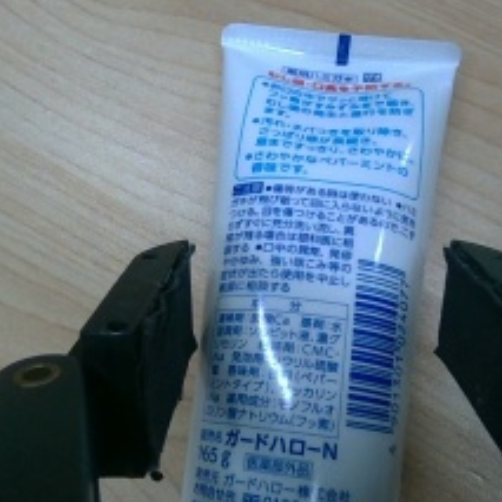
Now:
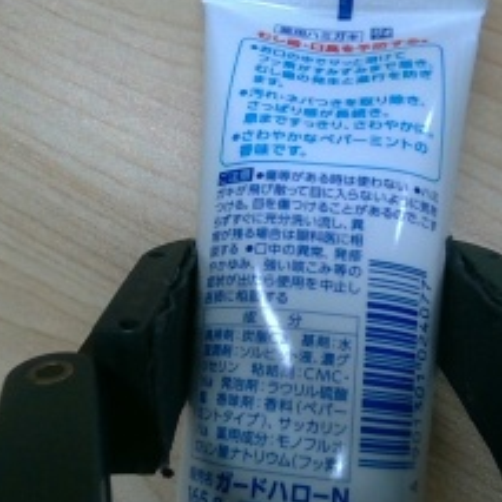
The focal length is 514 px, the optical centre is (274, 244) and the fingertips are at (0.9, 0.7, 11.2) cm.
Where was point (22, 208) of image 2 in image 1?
[55, 220]
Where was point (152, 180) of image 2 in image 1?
[168, 197]
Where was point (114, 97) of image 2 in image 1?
[137, 127]
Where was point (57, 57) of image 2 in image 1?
[90, 94]
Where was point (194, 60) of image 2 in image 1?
[207, 96]
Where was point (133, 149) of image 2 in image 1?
[152, 171]
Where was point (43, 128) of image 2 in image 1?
[75, 152]
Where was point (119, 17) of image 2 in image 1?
[143, 61]
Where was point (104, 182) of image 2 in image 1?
[127, 199]
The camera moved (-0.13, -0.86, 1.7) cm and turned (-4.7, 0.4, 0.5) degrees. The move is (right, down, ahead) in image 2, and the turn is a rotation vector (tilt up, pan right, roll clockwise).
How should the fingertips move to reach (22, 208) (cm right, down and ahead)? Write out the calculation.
Match in image 1: (55, 220)
Lens distortion: small
With the camera's turn undone = (55, 220) rotated by (4.7, -0.4, -0.5) degrees = (49, 179)
Shift in y = 179 − 208 = -29 px
Pixels from centre = 179 − 244 = -65 px
Depth = (focal length × move down − pixels from centre × move ahead) / shift = (514 × (-0.86) − (-65) × 1.7) / (-29) = (-442.04 − (-110.5)) / (-29) = -331.54 / (-29) = 11.4 cm
Right of the camera = (x − centre x) × depth / focal length = (22 − 274) × 11.4 / 514 = -5.6 cm
Down from the camera = (y − centre y) × depth / focal length = (208 − 244) × 11.4 / 514 = -0.8 cm
Offset = (right, down, depth) − fingertips = (-5.6, -0.8, 11.4) − (0.9, 0.7, 11.2) = (-6.5, -1.5, 0.2) cm
Would closing now pinch that exact spot? no
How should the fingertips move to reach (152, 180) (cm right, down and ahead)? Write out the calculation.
Match in image 1: (168, 197)
Lens distortion: small
With the camera's turn undone = (168, 197) rotated by (4.7, -0.4, -0.5) degrees = (162, 155)
Shift in y = 155 − 180 = -25 px
Pixels from centre = 155 − 244 = -89 px
Depth = (focal length × move down − pixels from centre × move ahead) / shift = (514 × (-0.86) − (-89) × 1.7) / (-25) = (-442.04 − (-151.3)) / (-25) = -290.74 / (-25) = 11.6 cm
Right of the camera = (x − centre x) × depth / focal length = (152 − 274) × 11.6 / 514 = -2.8 cm
Down from the camera = (y − centre y) × depth / focal length = (180 − 244) × 11.6 / 514 = -1.4 cm
Offset = (right, down, depth) − fingertips = (-2.8, -1.4, 11.6) − (0.9, 0.7, 11.2) = (-3.7, -2.1, 0.4) cm
Would closing now pinch that exact spot? no
